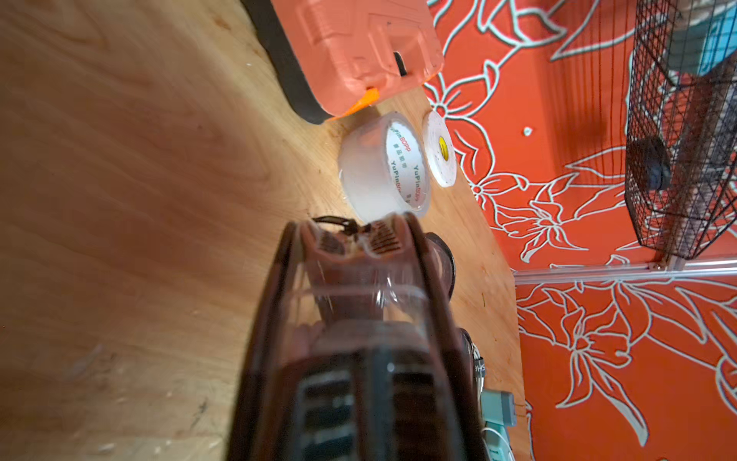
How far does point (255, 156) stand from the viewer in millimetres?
158

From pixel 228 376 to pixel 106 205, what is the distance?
0.087m

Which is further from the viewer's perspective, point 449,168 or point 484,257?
point 484,257

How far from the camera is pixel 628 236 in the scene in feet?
2.208

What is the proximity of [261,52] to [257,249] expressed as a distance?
0.125 meters

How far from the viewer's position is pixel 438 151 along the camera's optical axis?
1.331 ft

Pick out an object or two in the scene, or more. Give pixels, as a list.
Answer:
- oval black-rimmed pouch (443,264)

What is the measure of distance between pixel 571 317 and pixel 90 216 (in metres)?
1.043

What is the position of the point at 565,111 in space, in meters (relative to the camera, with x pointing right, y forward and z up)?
(0.328, 0.440, 0.178)

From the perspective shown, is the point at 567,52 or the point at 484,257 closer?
the point at 567,52

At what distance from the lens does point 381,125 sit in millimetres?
207

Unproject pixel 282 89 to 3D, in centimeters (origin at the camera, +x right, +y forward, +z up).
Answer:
(-6.4, 18.3, 8.9)

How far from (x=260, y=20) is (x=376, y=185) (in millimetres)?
126

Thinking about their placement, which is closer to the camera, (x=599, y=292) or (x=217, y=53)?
(x=217, y=53)

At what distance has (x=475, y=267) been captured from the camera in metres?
0.500

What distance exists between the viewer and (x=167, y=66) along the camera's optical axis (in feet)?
0.417

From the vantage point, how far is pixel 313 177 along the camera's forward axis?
194mm

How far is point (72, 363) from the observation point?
0.288 ft
